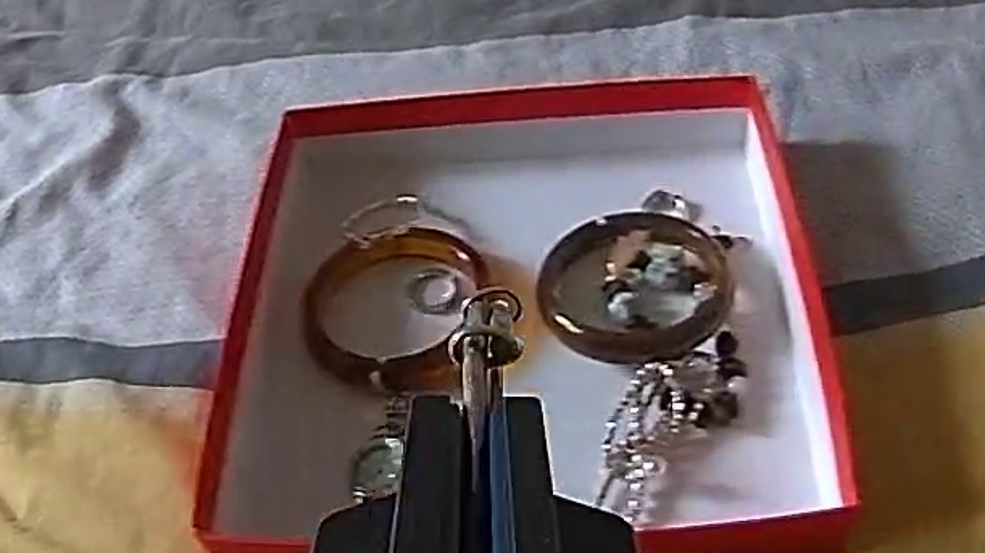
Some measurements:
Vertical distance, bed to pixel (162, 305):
0 cm
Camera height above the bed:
29 cm
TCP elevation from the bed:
18 cm
